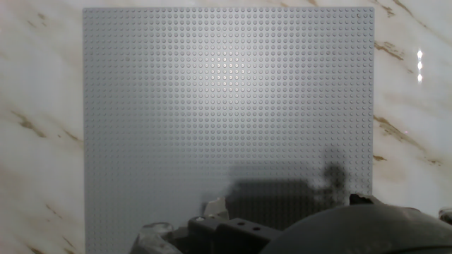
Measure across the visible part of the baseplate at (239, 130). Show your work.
Physical size ≈ 37.9 cm
Edges: (84, 130), (371, 130)
Apparent size = 371 - 84 = 287 px
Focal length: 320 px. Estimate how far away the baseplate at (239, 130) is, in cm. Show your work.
Depth = focal length × physical size / apparent size = 320 × 37.9 / 287 = 42.3 cm
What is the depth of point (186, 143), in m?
0.424
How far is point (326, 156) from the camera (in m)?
0.423
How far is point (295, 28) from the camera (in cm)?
42.2
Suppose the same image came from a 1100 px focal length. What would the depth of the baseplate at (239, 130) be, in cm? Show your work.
Depth = focal length × physical size / apparent size = 1100 × 37.9 / 287 = 145.3 cm
